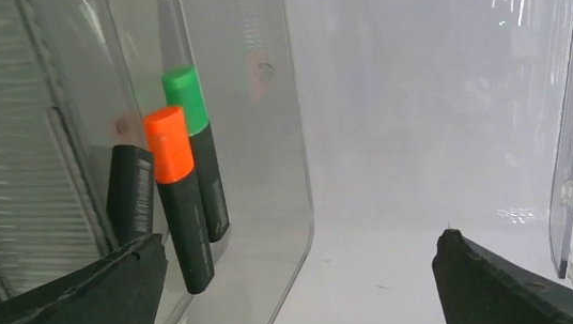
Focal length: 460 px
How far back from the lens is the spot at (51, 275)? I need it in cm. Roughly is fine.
approx. 15 cm

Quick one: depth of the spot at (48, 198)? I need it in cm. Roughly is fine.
approx. 14 cm

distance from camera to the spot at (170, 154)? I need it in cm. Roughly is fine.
approx. 23 cm

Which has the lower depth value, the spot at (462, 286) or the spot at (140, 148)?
the spot at (462, 286)

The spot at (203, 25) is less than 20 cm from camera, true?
no

